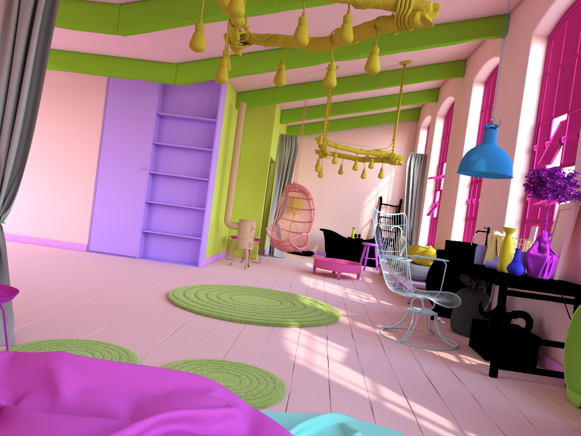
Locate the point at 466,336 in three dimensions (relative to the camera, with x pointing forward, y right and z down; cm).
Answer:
(537, 188, 121)

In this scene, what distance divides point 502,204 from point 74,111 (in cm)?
653

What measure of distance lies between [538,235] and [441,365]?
231cm

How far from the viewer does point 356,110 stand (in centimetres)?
1098

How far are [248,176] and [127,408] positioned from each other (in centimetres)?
853

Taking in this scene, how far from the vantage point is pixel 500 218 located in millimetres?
6138

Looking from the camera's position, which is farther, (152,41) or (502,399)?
(152,41)

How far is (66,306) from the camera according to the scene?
14.5ft

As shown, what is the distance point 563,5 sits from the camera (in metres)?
5.45

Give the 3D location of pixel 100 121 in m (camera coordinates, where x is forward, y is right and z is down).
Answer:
(8.01, -3.02, -1.63)

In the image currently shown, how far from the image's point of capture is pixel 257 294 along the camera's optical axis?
593 centimetres

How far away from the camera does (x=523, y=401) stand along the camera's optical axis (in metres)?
3.48

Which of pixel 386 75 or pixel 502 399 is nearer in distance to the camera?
pixel 502 399

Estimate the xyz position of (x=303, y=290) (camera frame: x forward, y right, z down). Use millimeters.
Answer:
(7057, 179, 933)

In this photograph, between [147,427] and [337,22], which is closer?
[147,427]

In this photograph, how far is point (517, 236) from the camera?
5990 millimetres

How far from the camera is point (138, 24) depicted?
5082 millimetres

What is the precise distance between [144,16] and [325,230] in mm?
7652

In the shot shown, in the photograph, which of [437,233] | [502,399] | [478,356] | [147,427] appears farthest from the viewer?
[437,233]

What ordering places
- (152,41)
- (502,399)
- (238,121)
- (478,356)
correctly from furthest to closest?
1. (238,121)
2. (152,41)
3. (478,356)
4. (502,399)

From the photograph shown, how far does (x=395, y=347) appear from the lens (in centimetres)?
452

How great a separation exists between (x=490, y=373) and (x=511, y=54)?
4445 mm

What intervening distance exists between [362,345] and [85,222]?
5445 mm
